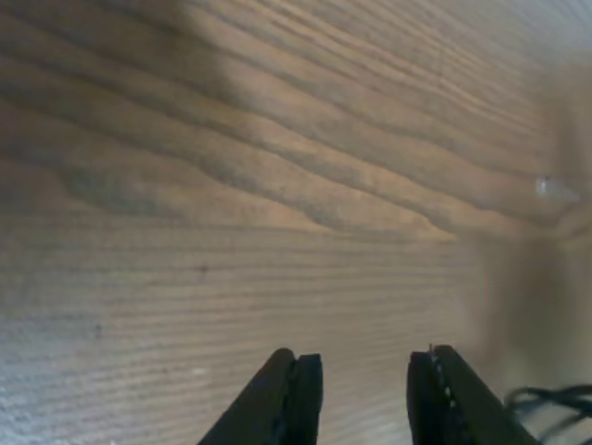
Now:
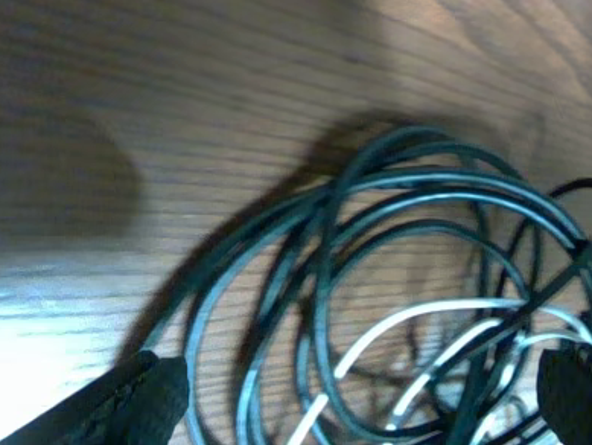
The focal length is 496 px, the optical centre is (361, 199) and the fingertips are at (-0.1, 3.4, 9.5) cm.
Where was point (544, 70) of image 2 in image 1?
[397, 226]
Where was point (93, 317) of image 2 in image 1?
out of view
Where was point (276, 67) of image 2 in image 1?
[130, 294]
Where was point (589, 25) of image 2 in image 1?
[433, 179]
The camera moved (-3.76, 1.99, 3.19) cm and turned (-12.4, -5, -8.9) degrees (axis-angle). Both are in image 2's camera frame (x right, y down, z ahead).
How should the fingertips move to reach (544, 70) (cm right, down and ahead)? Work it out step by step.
In image 1: (397, 226)
Lens distortion: small
Without the rotation = (397, 226) rotated by (12.4, 5, 8.9) degrees = (445, 127)
Shift in x = 445 − 544 = -99 px
Pixels from centre = 445 − 361 = 84 px
Depth = (focal length × move right − pixels from centre × move ahead) / shift = (496 × (-3.76) − 84 × 3.19) / (-99) = (-1864.96 − 267.96) / (-99) = -2132.92 / (-99) = 21.5 cm
Right of the camera = (x − centre x) × depth / focal length = (544 − 361) × 21.5 / 496 = 7.9 cm
Down from the camera = (y − centre y) × depth / focal length = (70 − 199) × 21.5 / 496 = -5.6 cm
Offset = (right, down, depth) − fingertips = (7.9, -5.6, 21.5) − (-0.1, 3.4, 9.5) = (8.0, -9.0, 12.0) cm
Between the fingers? no
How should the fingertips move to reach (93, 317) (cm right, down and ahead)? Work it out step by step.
In image 1: out of view, so can't triangulate
Depth ≈ 11.8 cm
Right of the camera = (x − centre x) × depth / focal length = (93 − 361) × 11.8 / 496 = -6.4 cm
Down from the camera = (y − centre y) × depth / focal length = (317 − 199) × 11.8 / 496 = 2.8 cm
Offset = (right, down, depth) − fingertips = (-6.4, 2.8, 11.8) − (-0.1, 3.4, 9.5) = (-6.3, -0.6, 2.3) cm
Between the fingers? no
